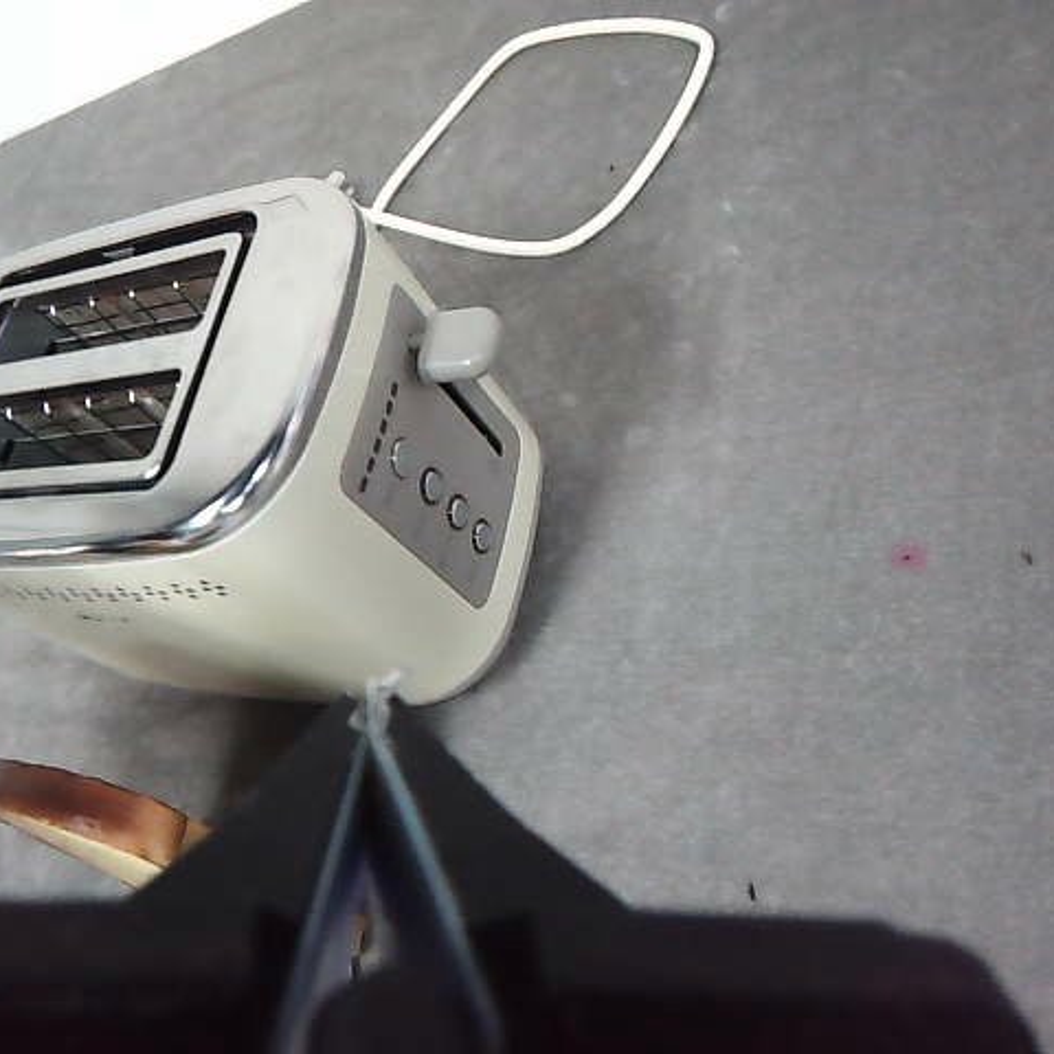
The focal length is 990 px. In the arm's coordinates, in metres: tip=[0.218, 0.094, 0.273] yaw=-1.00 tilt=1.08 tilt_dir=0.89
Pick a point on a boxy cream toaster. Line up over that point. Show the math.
Boxy cream toaster: pixel (255, 517)
Going straight down, the gripper lands at: (791, 1025)
Offset right in the image ≈ -0.094 m
Offset up in the image ≈ 0.121 m
Image right, in the arm's axes = (cos(yaw), sin(yaw)) = (cos(-1.00), sin(-1.00)) = (0.540, -0.841)
Image up, in the arm's axes = (-sin(yaw), cos(yaw)) = (0.841, 0.540)
Move = offset right × image right + offset up × image up = -0.094 × (0.540, -0.841) + 0.121 × (0.841, 0.540) = (0.051, 0.144) m
New position = tip + move = (0.218, 0.094) + (0.051, 0.144) = (0.269, 0.238) m
Length of the move = √(0.051² + 0.144²) = 0.153 m
Lined up before the move (within 0.02 m)? 0.153 ≥ 0.02, so no
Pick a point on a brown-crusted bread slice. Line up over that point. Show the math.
Brown-crusted bread slice: pixel (91, 813)
Going straight down, the gripper lands at: (791, 1025)
Offset right in the image ≈ -0.193 m
Offset up in the image ≈ 0.062 m
Image right, in the arm's axes = (cos(yaw), sin(yaw)) = (cos(-1.00), sin(-1.00)) = (0.540, -0.841)
Image up, in the arm's axes = (-sin(yaw), cos(yaw)) = (0.841, 0.540)
Move = offset right × image right + offset up × image up = -0.193 × (0.540, -0.841) + 0.062 × (0.841, 0.540) = (-0.052, 0.196) m
New position = tip + move = (0.218, 0.094) + (-0.052, 0.196) = (0.166, 0.290) m
Length of the move = √((-0.052)² + 0.196²) = 0.203 m
Lined up before the move (within 0.02 m)? 0.203 ≥ 0.02, so no
